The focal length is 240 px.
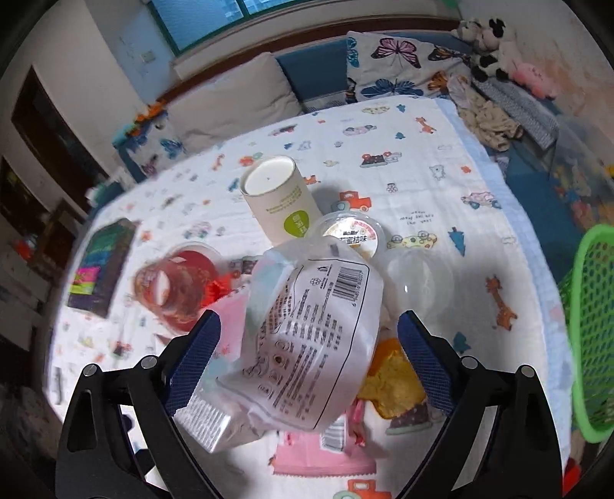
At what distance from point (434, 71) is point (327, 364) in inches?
44.15

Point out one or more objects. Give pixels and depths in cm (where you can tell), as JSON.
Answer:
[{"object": "beige paper cup", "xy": [278, 200], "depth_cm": 18.6}, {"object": "orange snack packet", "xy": [393, 384], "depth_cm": 13.1}, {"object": "crinkled white plastic food bag", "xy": [311, 338], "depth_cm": 11.5}, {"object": "green plastic mesh basket", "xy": [591, 346]}, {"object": "pink wrapper", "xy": [326, 457]}, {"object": "clear plastic jelly cup", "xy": [351, 234]}]

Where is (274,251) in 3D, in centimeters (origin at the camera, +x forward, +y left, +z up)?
(15.0, 2.2, -0.3)

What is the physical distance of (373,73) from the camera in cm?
76.5

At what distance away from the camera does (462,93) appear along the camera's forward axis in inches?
25.56

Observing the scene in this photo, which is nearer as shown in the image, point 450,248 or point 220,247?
point 450,248

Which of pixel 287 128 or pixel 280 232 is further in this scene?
pixel 287 128

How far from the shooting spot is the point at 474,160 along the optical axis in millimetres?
238

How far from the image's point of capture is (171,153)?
1.042 meters

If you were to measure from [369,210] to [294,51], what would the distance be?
1.069 meters

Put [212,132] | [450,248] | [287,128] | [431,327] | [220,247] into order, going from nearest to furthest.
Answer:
[431,327]
[450,248]
[220,247]
[287,128]
[212,132]

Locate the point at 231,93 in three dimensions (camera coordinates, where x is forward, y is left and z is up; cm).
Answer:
(83.9, 33.9, 67.9)

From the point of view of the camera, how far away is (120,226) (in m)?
0.360

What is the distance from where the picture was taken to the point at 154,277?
0.172m

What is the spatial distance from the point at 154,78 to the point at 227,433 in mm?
1930

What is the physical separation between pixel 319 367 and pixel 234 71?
3.786 ft

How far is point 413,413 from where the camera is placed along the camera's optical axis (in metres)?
0.132

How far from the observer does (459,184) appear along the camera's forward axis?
227 mm
